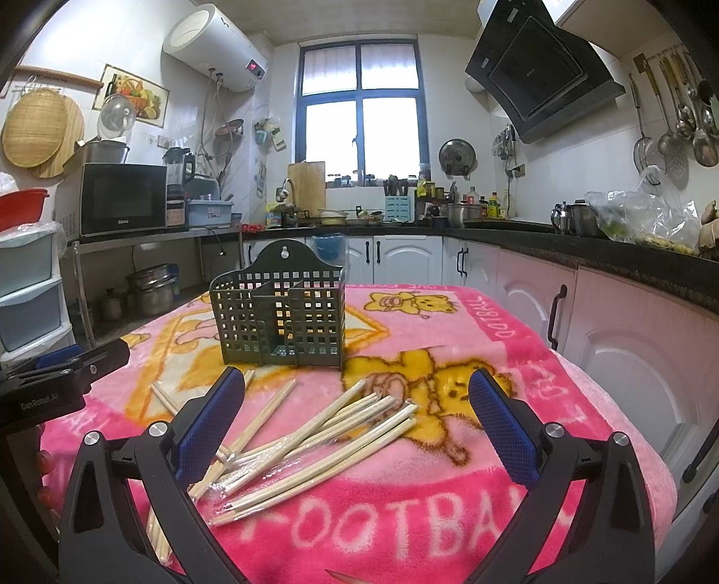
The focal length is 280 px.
**Question:** What's the depth to the spot at pixel column 418, row 67?
[A] 64.6 centimeters
[B] 298.8 centimeters
[C] 107.6 centimeters
[D] 179.3 centimeters
**Answer:** D

**Question:** Please give distance of the spot at pixel column 461, row 299 from the spot at pixel column 278, row 148.
[A] 207.8 centimeters
[B] 418.3 centimeters
**Answer:** A

**Question:** How far is the spot at pixel column 540, row 388 from me, looking through this camera?
[A] 26.3 centimeters
[B] 253.8 centimeters
[C] 56.0 centimeters
[D] 119.3 centimeters
**Answer:** A

**Question:** distance from camera to the spot at pixel column 395, row 504?
[A] 9.2 centimeters
[B] 5.8 centimeters
[C] 3.6 centimeters
[D] 14.6 centimeters
**Answer:** D

**Question:** What's the distance from my viewpoint to the spot at pixel column 234, row 438?
[A] 20.8 centimeters
[B] 11.7 centimeters
**Answer:** A

